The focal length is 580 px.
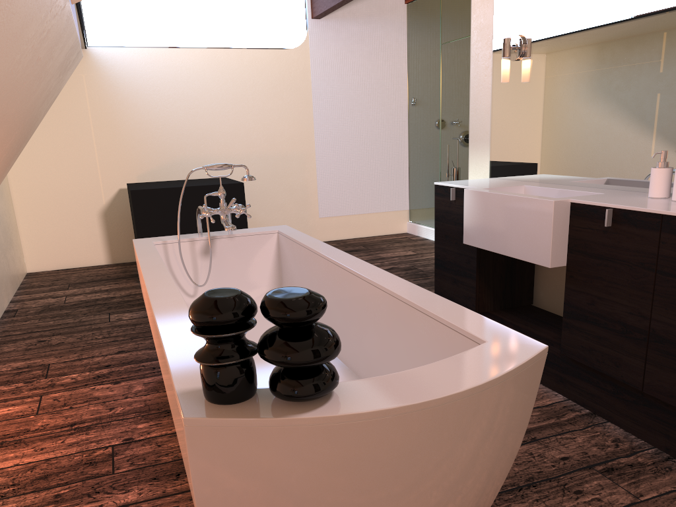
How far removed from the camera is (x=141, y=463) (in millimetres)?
2136

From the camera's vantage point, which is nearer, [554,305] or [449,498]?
[449,498]

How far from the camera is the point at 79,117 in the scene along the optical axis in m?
5.18

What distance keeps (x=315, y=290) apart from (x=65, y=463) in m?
1.17

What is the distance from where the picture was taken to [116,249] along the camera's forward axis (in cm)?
554

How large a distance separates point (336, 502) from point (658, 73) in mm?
2061

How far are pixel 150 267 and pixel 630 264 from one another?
5.78 feet

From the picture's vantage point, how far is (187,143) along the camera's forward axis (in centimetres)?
555

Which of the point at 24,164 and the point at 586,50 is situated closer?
the point at 586,50

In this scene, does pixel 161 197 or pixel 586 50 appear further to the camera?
pixel 161 197

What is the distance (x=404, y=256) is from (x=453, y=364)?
4191 mm

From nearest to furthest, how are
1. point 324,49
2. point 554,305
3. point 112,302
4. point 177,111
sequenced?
point 554,305, point 112,302, point 177,111, point 324,49

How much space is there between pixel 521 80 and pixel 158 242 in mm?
1994

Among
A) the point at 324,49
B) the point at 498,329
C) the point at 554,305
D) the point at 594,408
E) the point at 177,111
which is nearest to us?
the point at 498,329

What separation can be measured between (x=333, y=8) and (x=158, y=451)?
174 inches

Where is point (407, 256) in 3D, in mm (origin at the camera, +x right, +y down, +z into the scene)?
(641, -188, 5381)

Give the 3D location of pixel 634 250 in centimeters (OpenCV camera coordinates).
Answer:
(102, -9, 201)

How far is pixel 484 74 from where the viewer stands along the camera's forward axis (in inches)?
129

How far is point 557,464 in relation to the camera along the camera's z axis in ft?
6.64

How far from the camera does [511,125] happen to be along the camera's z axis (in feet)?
10.2

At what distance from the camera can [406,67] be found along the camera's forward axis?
6.19m

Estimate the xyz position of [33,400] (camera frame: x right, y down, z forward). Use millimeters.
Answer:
(-1391, 565, 2678)

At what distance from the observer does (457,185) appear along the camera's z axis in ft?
9.80
